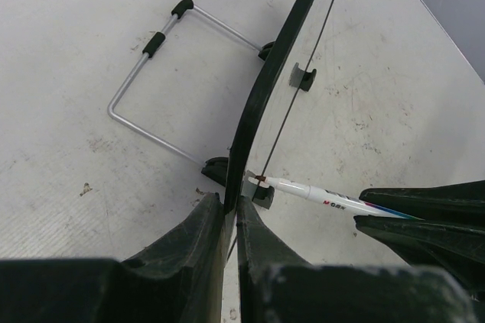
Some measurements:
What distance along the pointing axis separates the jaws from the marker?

3.6 cm

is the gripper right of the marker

no

